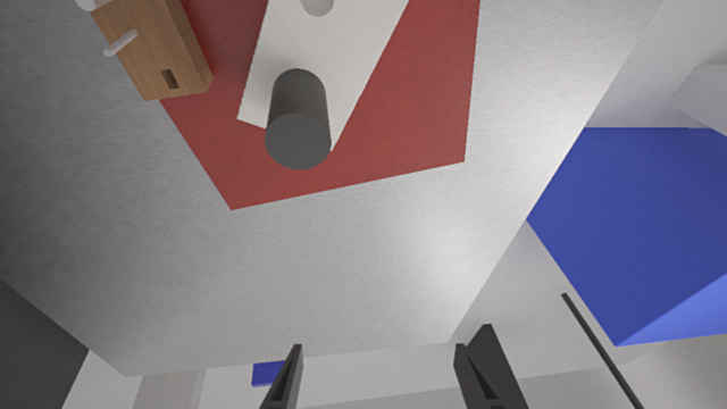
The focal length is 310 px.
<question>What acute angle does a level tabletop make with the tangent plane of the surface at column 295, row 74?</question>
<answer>Roughly 89°</answer>
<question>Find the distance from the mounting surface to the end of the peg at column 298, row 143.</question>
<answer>Roughly 6.5 centimeters</answer>
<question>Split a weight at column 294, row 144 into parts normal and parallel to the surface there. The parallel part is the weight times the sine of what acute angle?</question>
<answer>Roughly 0°</answer>
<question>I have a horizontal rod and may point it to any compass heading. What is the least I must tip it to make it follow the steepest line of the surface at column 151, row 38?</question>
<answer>Roughly 0°</answer>
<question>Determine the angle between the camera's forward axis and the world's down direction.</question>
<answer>Roughly 45°</answer>
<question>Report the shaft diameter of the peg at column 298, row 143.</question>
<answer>Roughly 3.9 centimeters</answer>
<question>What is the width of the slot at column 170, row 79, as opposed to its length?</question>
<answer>Roughly 0.8 centimeters</answer>
